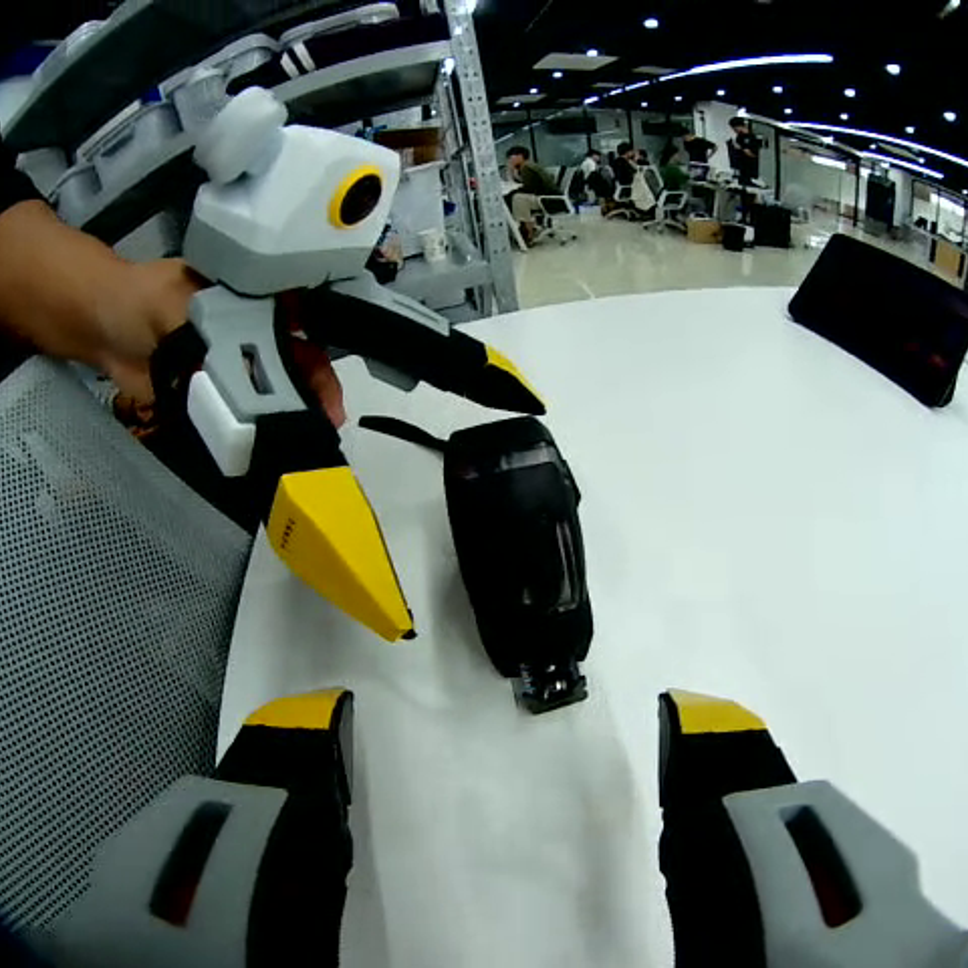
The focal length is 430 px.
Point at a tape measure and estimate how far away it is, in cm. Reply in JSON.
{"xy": [517, 547], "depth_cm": 13.7}
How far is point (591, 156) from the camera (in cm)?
396.0
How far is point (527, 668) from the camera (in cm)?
15.8
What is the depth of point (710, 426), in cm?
26.8
